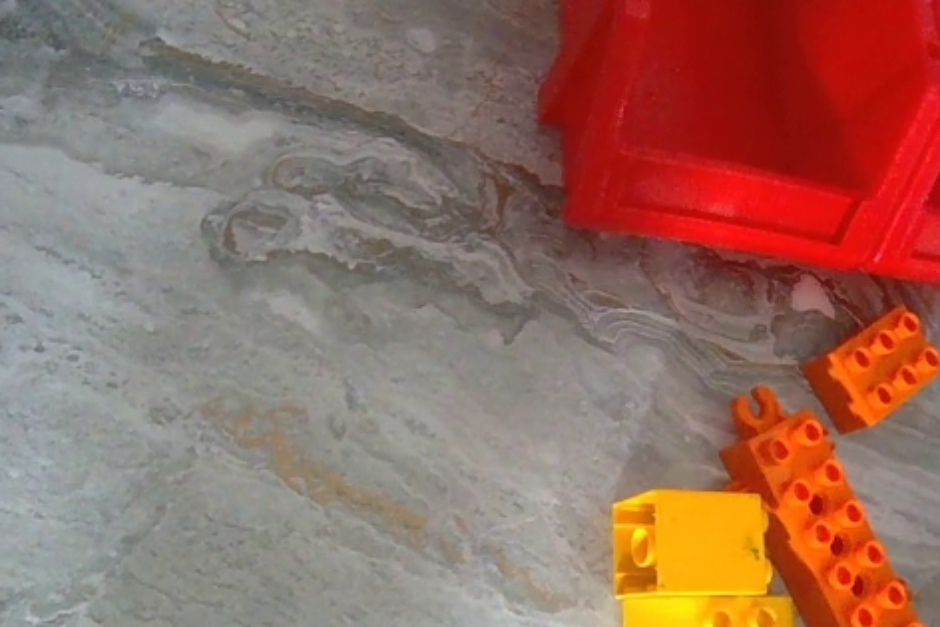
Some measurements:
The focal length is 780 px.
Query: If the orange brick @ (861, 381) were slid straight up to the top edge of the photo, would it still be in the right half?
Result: yes
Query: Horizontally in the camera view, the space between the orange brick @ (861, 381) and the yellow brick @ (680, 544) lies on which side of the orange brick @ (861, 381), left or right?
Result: left
